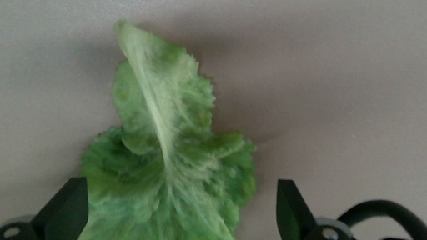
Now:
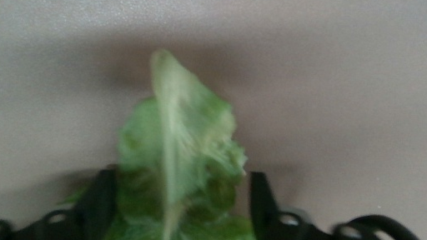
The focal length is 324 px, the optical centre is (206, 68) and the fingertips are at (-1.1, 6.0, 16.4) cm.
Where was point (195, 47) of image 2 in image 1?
[195, 18]
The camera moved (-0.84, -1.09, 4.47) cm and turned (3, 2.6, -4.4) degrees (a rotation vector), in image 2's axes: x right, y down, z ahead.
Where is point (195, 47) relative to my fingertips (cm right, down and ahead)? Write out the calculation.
Same point in image 1: (195, 18)
Lens distortion: small
With the camera's turn undone = (195, 18) rotated by (-3, -2.6, 4.4) degrees = (184, 34)
Parallax in y = 34 − 47 = -13 px
Pixels from centre = 34 − 68 = -34 px
Depth = (focal length × move down − pixels from centre × move ahead) / parallax = (324 × (-1.09) − (-34) × 4.47) / (-13) = (-353.16 − (-151.98)) / (-13) = -201.18 / (-13) = 15.5 cm
Right of the camera = (x − centre x) × depth / focal length = (195 − 206) × 15.5 / 324 = -0.5 cm
Down from the camera = (y − centre y) × depth / focal length = (47 − 68) × 15.5 / 324 = -1.0 cm
Offset = (right, down, depth) − fingertips = (-0.5, -1.0, 15.5) − (-1.1, 6.0, 16.4) = (0.6, -7.0, -0.9) cm
Would the fingertips close on that exact spot? no
